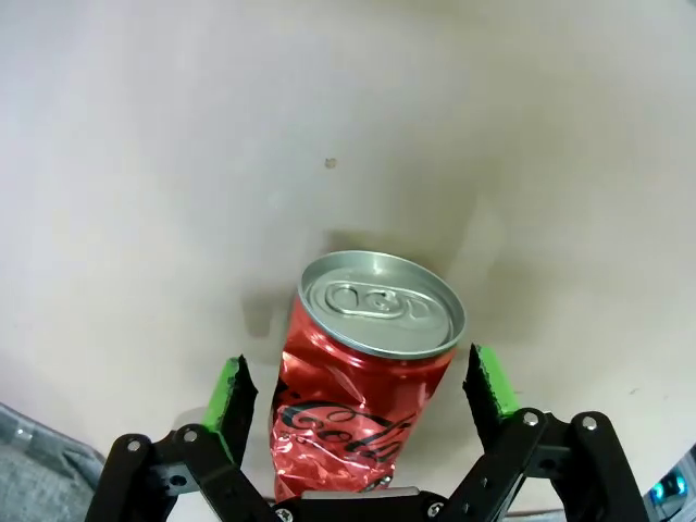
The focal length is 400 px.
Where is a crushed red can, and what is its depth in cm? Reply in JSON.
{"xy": [375, 331], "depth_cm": 11.0}
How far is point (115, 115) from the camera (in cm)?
11.4
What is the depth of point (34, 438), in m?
0.227
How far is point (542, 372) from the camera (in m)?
0.157
